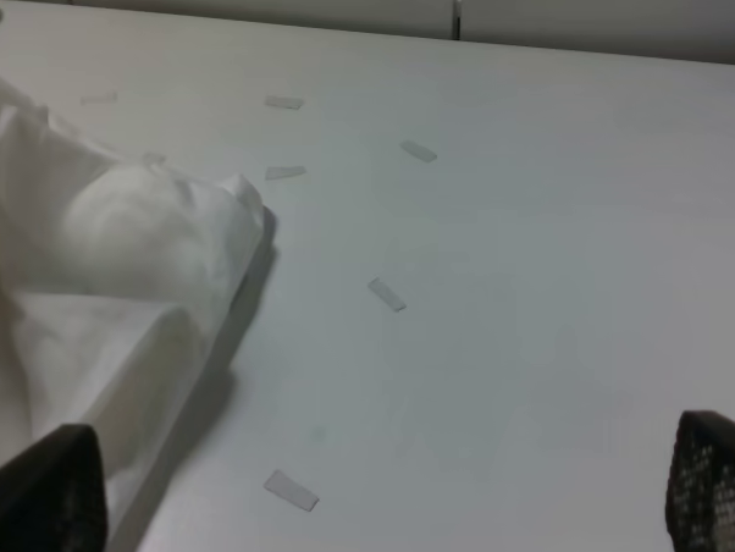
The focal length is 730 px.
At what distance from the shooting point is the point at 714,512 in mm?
107

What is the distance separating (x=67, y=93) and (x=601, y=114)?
0.457m

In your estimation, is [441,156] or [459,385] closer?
[459,385]

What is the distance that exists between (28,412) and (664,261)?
1.323ft

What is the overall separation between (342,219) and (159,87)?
244 millimetres

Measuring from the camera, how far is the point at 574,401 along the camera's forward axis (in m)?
0.418

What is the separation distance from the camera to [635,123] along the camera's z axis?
0.592m

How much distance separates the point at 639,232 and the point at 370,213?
185 millimetres

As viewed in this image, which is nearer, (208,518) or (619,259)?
(208,518)

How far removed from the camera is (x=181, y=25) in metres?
0.728

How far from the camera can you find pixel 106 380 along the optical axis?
38.6 centimetres

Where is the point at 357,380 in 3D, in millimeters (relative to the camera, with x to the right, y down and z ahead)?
(-6, 62, 432)

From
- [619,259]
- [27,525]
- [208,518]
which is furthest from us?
[619,259]

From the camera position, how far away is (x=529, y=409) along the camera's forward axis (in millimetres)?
415

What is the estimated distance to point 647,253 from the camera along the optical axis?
0.495 meters

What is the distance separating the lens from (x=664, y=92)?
0.619 m

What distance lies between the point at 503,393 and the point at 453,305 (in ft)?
0.234

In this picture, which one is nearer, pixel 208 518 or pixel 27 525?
pixel 27 525

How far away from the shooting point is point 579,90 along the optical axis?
625 mm

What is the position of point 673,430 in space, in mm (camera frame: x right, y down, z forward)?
(166, 84, 404)

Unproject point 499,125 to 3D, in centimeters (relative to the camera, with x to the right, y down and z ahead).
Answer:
(10.7, -12.1, 59.8)

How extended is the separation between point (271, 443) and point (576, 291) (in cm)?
21.6

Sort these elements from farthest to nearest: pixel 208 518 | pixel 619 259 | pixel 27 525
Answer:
pixel 619 259, pixel 208 518, pixel 27 525
